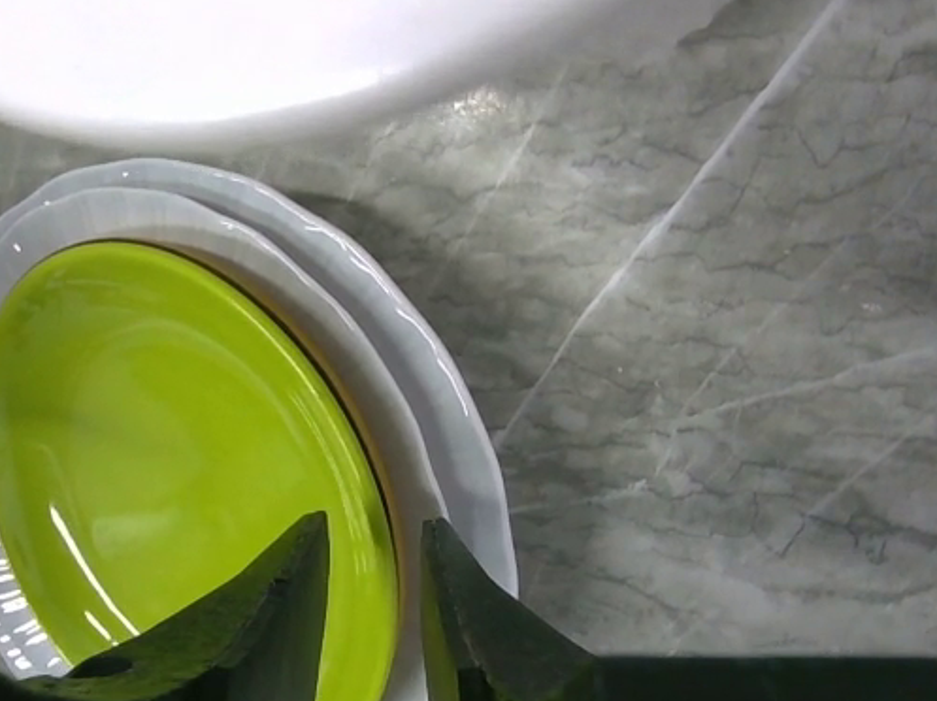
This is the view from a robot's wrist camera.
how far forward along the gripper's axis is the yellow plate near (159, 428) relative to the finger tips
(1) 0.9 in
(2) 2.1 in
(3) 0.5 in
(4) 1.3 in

2

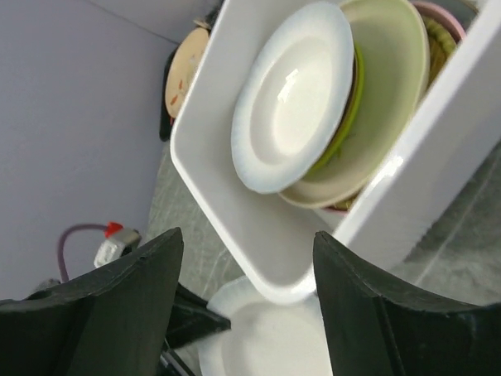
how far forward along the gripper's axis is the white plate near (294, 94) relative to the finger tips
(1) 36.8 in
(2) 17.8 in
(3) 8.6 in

3

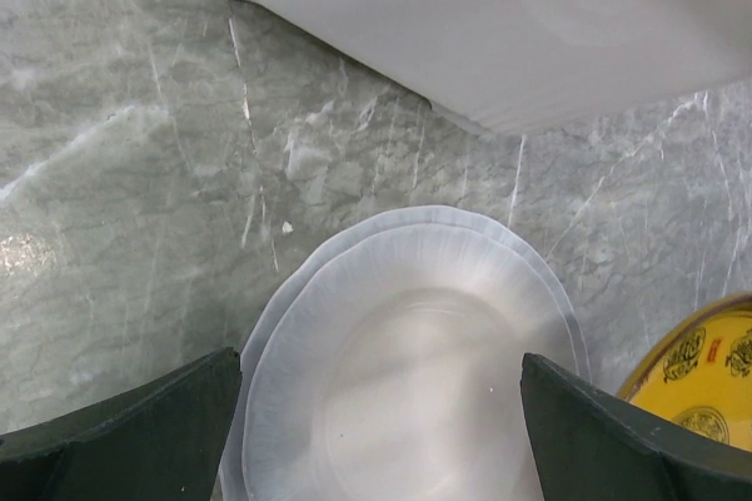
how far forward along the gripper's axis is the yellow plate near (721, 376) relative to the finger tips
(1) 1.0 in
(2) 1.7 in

1

